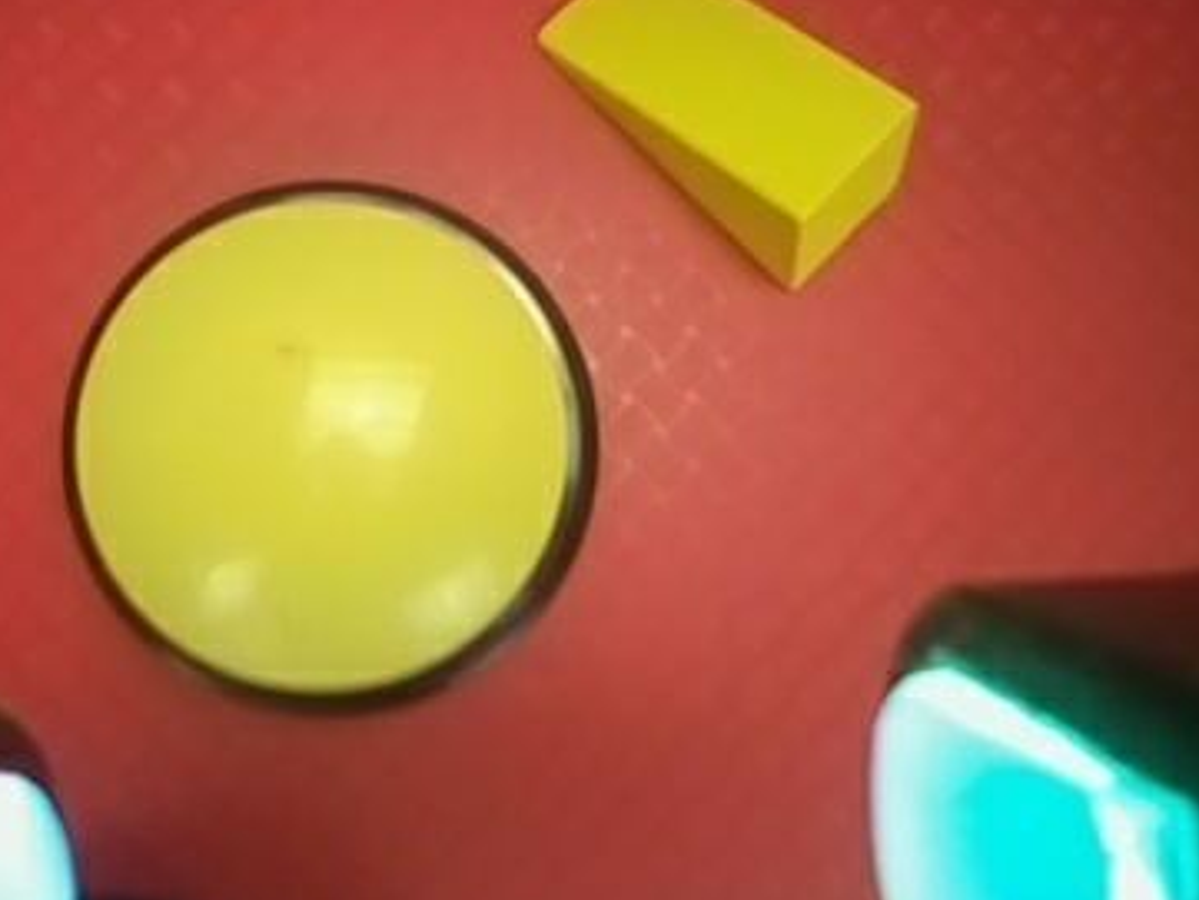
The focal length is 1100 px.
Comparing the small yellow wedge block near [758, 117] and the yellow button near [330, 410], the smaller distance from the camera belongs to the yellow button.
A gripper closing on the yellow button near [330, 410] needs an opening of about 2.9 in.
